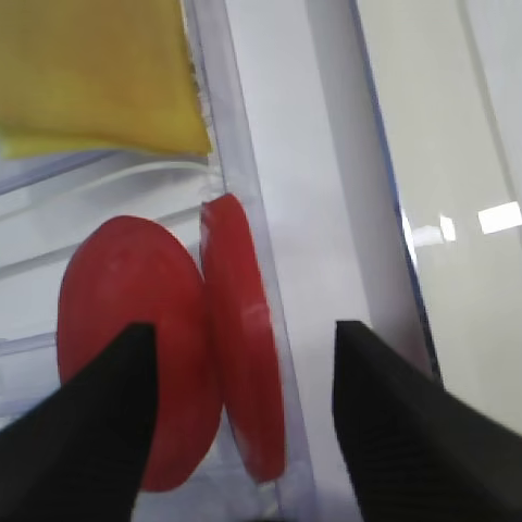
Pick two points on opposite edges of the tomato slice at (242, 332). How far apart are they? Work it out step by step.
Real size ≈ 8.0 cm
Opposite edges: (219, 198), (268, 480)
Size in the image = √((268 - 219)² + (480 - 198)²) = 286 px
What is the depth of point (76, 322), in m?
0.144
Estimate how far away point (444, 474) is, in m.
0.062
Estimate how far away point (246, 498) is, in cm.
20.5
